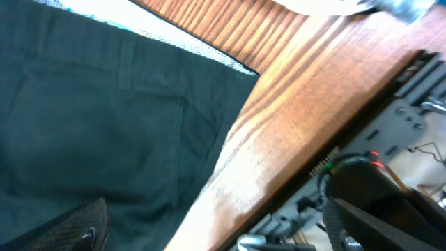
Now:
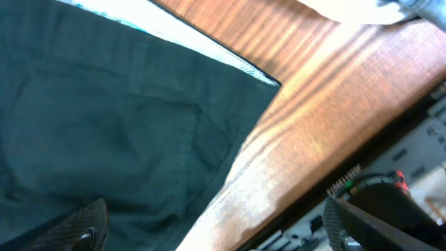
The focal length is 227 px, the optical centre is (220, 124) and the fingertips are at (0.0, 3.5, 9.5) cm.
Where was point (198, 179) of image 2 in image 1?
[188, 167]
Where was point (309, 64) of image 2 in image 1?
[283, 54]
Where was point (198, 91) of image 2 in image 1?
[183, 84]
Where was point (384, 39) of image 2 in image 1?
[350, 29]
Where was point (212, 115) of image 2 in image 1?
[198, 106]
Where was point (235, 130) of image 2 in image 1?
[220, 119]
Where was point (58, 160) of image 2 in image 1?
[56, 154]
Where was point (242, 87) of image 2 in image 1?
[223, 79]
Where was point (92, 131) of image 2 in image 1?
[86, 126]
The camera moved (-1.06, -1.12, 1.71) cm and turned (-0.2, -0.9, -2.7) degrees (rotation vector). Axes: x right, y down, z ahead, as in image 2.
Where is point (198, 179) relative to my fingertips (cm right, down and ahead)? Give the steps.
Same point in image 1: (188, 167)
Lens distortion: small
Corrected for the turn = (188, 167) rotated by (0.2, 0.9, 2.7) degrees = (190, 165)
Shift in y = 165 − 179 = -14 px
Pixels from centre = 165 − 124 = 41 px
Depth = (focal length × move down − pixels from centre × move ahead) ÷ shift = (227 × (-1.12) − 41 × 1.71) ÷ (-14) = (-254.24 − 70.11) ÷ (-14) = -324.35 ÷ (-14) = 23.2 cm
Right of the camera = (x − centre x) × depth ÷ focal length = (198 − 220) × 23.2 ÷ 227 = -2.2 cm
Down from the camera = (y − centre y) × depth ÷ focal length = (179 − 124) × 23.2 ÷ 227 = 5.6 cm
From the fingertips = (right, down, depth) − fingertips = (-2.2, 5.6, 23.2) − (0.0, 3.5, 9.5) = (-2.2, 2.1, 13.7) cm
Between the fingers? no
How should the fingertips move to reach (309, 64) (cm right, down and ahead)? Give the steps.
Same point in image 1: (283, 54)
Lens distortion: small
Corrected for the turn = (283, 54) rotated by (0.2, 0.9, 2.7) degrees = (290, 56)
Shift in x = 290 − 309 = -19 px
Pixels from centre = 290 − 220 = 70 px
Depth = (focal length × move right − pixels from centre × move ahead) ÷ shift = (227 × (-1.06) − 70 × 1.71) ÷ (-19) = (-240.62 − 119.7) ÷ (-19) = -360.32 ÷ (-19) = 19.0 cm
Right of the camera = (x − centre x) × depth ÷ focal length = (309 − 220) × 19.0 ÷ 227 = 7.4 cm
Down from the camera = (y − centre y) × depth ÷ focal length = (64 − 124) × 19.0 ÷ 227 = -5.0 cm
From the fingertips = (right, down, depth) − fingertips = (7.4, -5.0, 19.0) − (0.0, 3.5, 9.5) = (7.4, -8.5, 9.5) cm
Between the fingers? no
